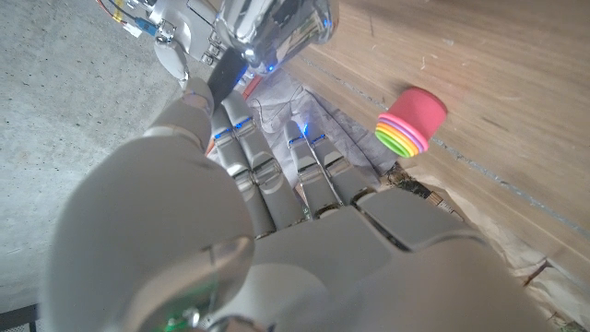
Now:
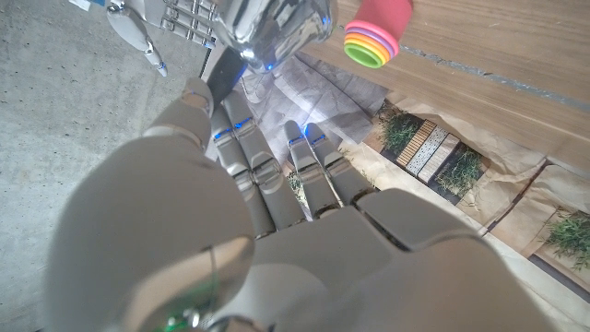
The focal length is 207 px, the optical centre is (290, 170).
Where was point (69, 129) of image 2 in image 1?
[81, 120]
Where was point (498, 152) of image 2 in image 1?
[499, 241]
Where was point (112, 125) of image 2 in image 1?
[124, 123]
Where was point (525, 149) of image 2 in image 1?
[525, 245]
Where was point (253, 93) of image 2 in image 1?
[268, 123]
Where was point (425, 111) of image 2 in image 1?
[433, 183]
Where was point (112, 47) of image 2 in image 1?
[144, 53]
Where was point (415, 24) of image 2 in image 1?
[444, 125]
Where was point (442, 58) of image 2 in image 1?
[463, 156]
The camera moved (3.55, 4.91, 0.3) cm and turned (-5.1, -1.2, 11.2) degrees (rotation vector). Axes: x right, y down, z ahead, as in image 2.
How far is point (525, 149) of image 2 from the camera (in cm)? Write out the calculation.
Same point in image 1: (525, 245)
Lens distortion: small, but non-square pixels can throw off triangulation
Estimated depth: about 45.0 cm
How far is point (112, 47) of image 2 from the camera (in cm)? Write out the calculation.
Same point in image 1: (144, 53)
Lens distortion: small, but non-square pixels can throw off triangulation
Estimated depth: about 69.9 cm
